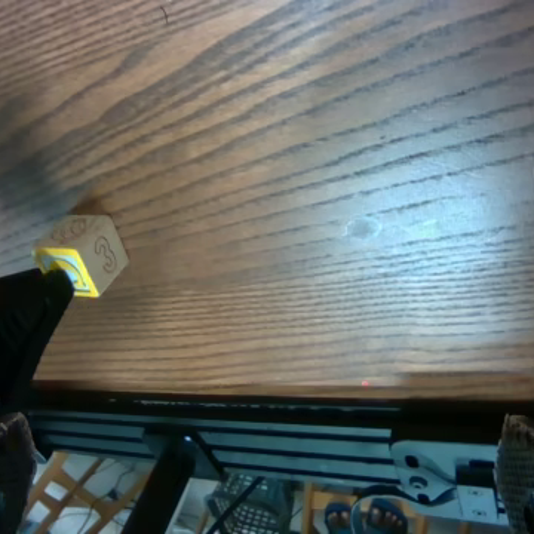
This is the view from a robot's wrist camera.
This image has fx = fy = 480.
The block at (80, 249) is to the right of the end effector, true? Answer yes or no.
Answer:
no
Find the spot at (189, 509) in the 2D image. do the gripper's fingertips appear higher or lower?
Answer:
higher
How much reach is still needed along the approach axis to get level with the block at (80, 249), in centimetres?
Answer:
13.4
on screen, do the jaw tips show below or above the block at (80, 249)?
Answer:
below
